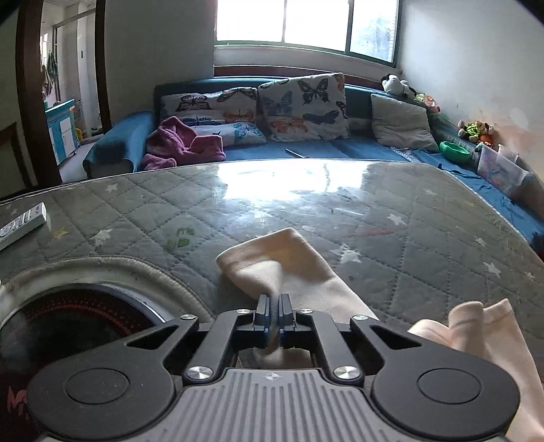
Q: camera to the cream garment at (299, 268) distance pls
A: Close to 0.200 m.
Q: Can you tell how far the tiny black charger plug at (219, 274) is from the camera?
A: I can't tell, because I don't see any tiny black charger plug.
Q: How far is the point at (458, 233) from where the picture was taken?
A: Around 0.267 m.
